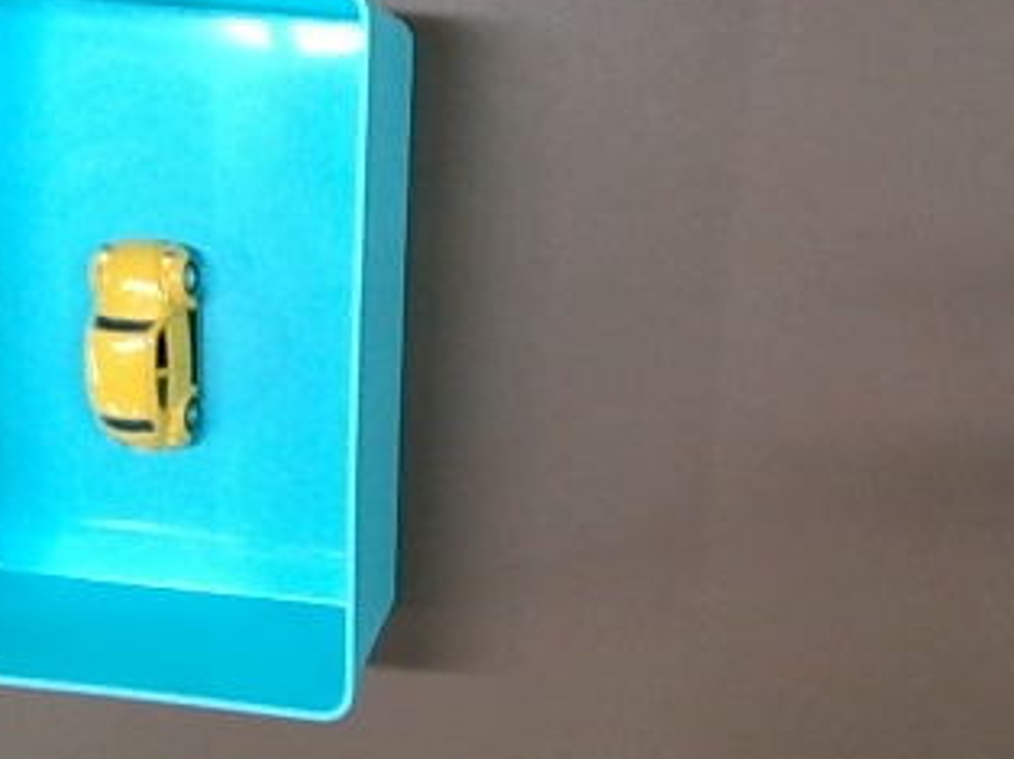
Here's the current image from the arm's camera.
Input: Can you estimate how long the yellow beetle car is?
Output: 10.3 centimeters
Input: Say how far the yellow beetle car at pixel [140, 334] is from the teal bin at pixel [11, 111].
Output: 13.2 centimeters
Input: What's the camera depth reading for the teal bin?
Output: 61.3 centimeters
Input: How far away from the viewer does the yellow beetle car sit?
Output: 59.9 centimeters
